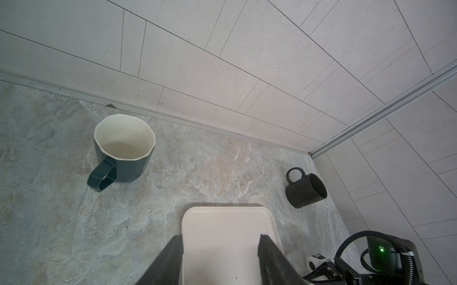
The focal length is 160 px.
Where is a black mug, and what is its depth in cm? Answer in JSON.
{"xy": [305, 191], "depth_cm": 50.2}
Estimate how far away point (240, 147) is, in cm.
56.3
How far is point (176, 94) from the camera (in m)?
0.446
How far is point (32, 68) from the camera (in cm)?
33.2
